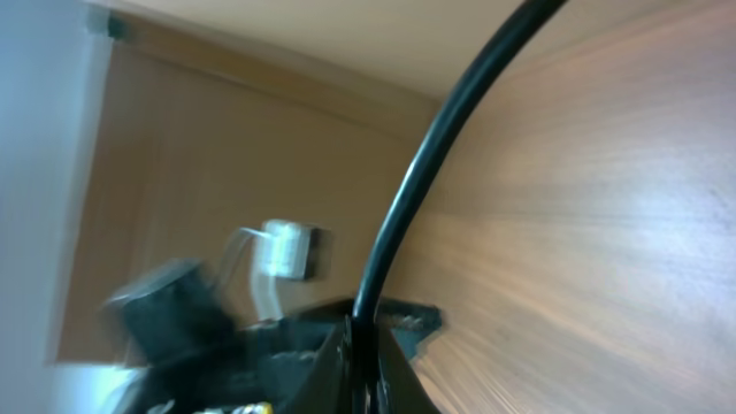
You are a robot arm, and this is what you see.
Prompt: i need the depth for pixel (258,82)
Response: That's 83.2 cm.

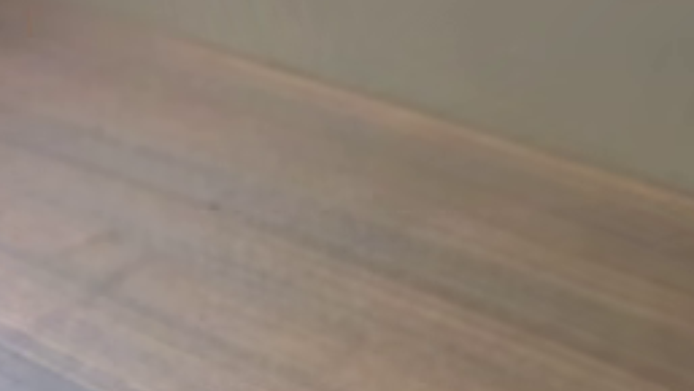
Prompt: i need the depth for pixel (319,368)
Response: That's 42.2 cm.

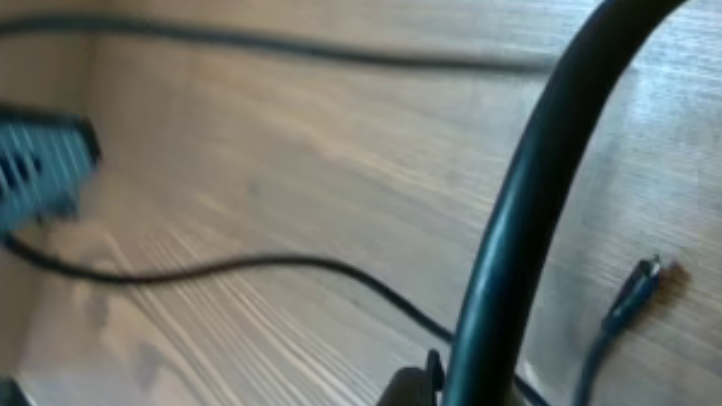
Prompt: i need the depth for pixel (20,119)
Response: That's 26.0 cm.

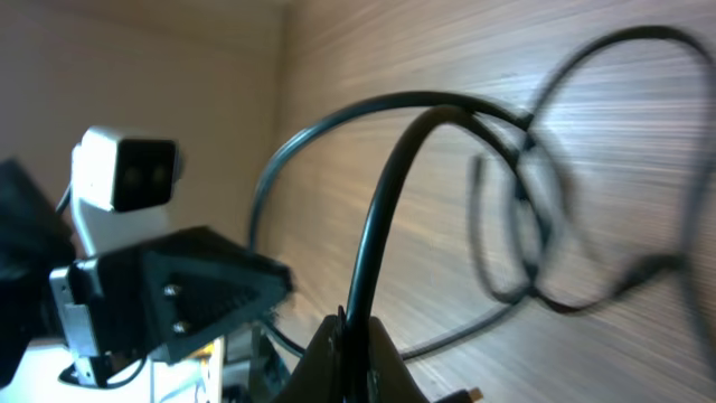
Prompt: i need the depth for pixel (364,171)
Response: That's 52.4 cm.

